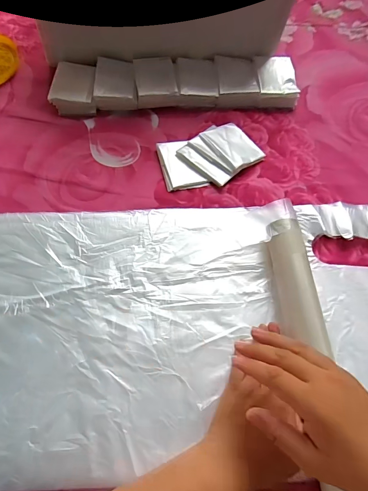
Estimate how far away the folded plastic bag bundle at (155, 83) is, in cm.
52.9
